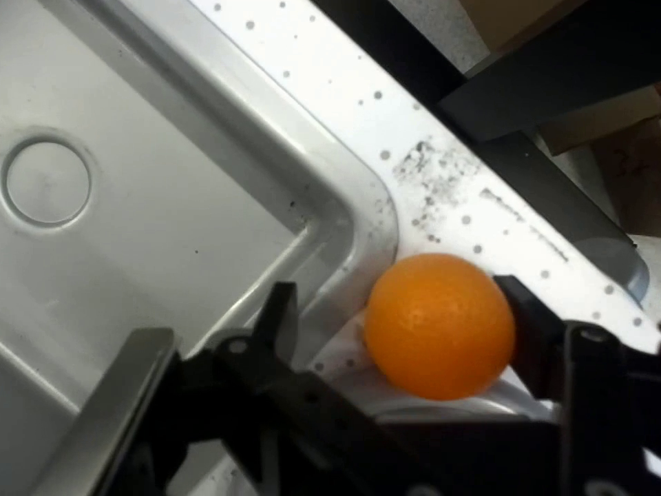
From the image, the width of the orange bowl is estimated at 4.2 centimeters.
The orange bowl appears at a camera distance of 13.6 centimeters.
